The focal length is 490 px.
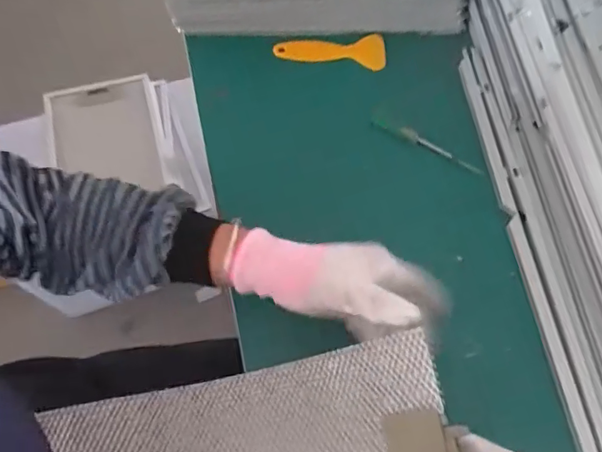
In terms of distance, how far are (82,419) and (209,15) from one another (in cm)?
43.6

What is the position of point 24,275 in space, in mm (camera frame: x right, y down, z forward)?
(-223, 40, 402)

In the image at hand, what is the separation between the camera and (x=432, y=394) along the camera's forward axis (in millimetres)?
337

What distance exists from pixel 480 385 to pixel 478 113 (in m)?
0.297

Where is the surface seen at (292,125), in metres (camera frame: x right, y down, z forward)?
(-0.010, -0.121, 0.587)

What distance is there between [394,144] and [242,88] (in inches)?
7.81

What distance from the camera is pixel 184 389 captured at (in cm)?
40.7

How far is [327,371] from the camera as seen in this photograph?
38.3cm

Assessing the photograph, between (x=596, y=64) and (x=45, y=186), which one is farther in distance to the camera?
(x=596, y=64)

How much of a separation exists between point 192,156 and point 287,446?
31.39 inches

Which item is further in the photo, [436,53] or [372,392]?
[436,53]

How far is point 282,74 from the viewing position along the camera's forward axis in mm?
583

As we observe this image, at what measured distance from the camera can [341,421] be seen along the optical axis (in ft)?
1.212

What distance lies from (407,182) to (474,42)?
183 mm

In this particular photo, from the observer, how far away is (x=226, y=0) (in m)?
0.556

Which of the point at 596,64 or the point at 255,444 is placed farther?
the point at 596,64

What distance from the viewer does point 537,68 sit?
0.470 m

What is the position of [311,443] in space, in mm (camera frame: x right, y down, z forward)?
(8, 168, 376)

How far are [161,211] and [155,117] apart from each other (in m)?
0.781

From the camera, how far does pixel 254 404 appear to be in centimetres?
39.7

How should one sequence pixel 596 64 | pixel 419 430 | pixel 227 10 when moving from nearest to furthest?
pixel 419 430 → pixel 596 64 → pixel 227 10

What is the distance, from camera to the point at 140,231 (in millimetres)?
372

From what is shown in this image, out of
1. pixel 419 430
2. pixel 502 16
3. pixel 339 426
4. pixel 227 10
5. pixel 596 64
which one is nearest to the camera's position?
pixel 419 430
